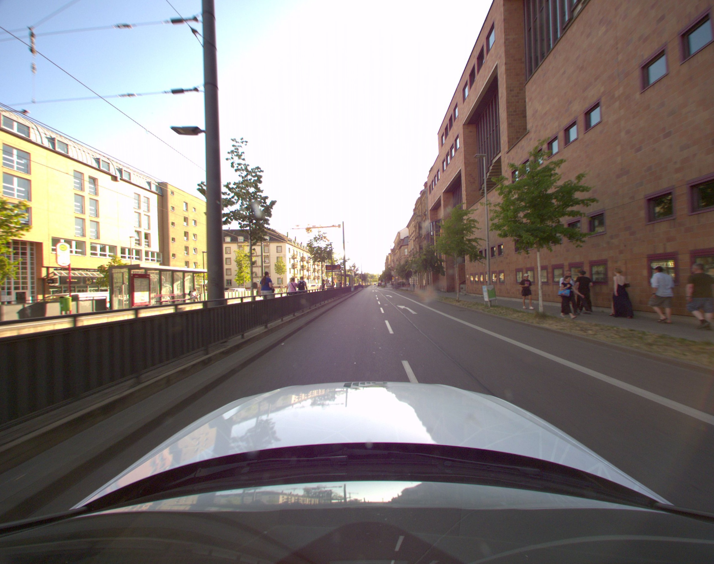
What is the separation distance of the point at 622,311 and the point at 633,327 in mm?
2209

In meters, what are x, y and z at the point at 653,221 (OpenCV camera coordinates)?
(9.56, -1.90, 8.76)

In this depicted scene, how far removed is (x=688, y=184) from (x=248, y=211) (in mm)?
13102

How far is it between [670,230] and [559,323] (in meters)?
4.16

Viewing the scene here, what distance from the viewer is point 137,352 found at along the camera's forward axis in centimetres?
341

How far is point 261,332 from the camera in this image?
23.3ft

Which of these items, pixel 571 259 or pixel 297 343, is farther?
pixel 571 259

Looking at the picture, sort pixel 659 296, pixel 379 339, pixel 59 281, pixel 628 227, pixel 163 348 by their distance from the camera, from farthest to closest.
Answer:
pixel 59 281 > pixel 628 227 > pixel 659 296 > pixel 379 339 > pixel 163 348

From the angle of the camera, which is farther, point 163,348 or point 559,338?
point 559,338

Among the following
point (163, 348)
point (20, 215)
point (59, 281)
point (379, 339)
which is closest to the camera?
point (163, 348)

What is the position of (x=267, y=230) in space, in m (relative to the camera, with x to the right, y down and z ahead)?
(-3.28, -1.69, 9.23)

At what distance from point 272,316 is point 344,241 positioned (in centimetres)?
2833

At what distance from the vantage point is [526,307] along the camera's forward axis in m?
13.4

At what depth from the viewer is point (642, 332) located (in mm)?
6885

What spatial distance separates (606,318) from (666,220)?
3.46 metres

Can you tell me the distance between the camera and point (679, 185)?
7.94 metres

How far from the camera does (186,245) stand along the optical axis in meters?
49.5

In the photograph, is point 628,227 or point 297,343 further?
point 628,227

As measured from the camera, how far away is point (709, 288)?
7032 millimetres

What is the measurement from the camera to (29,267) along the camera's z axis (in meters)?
27.9

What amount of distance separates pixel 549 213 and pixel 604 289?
412 centimetres

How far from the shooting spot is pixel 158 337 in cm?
376

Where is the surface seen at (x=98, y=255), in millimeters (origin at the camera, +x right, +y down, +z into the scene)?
(-33834, -3160, 34273)
